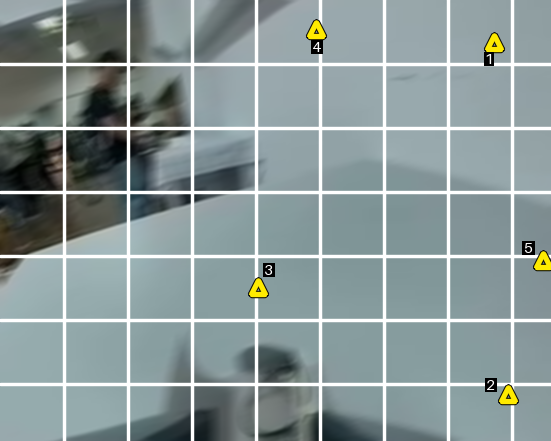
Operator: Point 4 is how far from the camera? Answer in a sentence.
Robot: The camera is 1002 millimeters from point 4.
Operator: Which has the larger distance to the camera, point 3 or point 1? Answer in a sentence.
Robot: I'd go with point 1.
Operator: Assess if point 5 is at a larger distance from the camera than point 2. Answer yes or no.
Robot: yes
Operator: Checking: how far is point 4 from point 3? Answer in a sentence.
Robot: It's about 986 millimeters.
